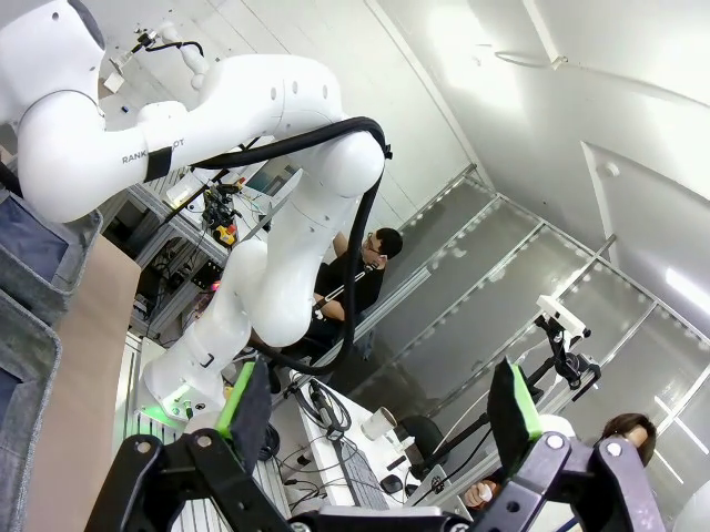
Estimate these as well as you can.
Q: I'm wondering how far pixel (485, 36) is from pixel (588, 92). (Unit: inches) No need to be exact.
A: About 32 inches, straight-line.
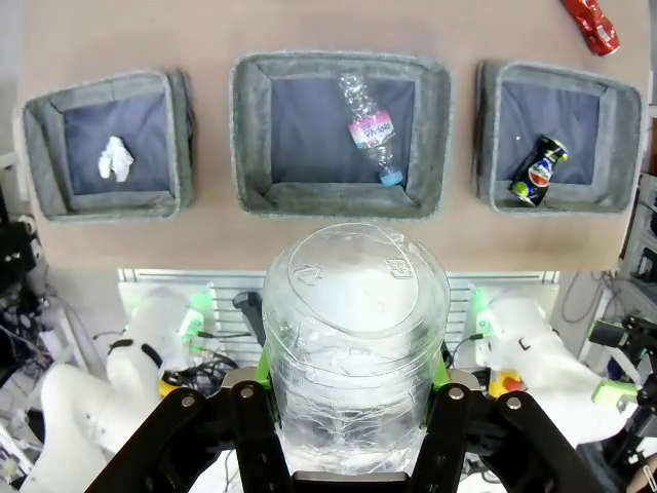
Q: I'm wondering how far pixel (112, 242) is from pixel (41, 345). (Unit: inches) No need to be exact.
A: About 83 inches, straight-line.
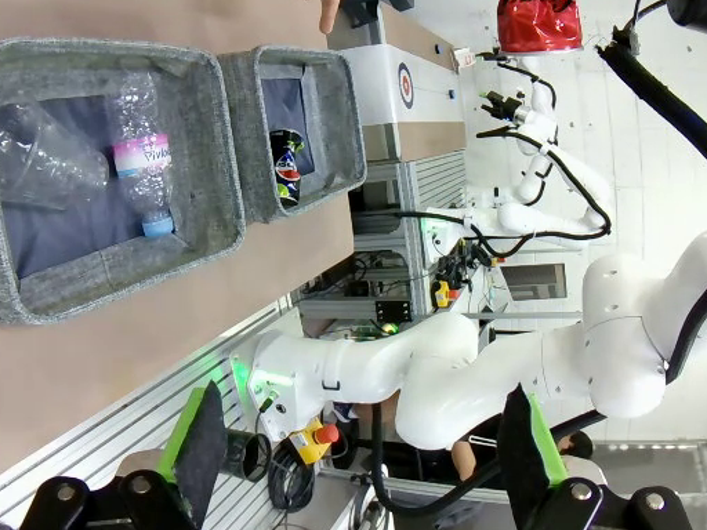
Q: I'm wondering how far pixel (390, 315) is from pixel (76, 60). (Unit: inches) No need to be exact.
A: About 72 inches, straight-line.
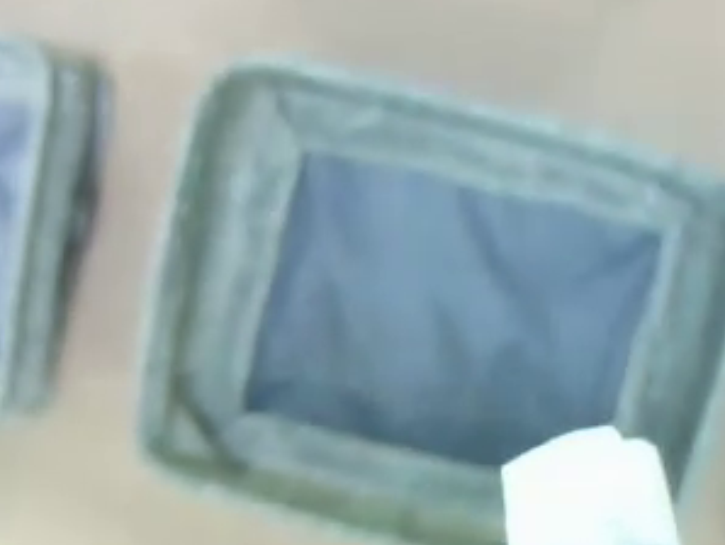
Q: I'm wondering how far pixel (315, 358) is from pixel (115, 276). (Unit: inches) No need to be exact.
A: About 5 inches, straight-line.
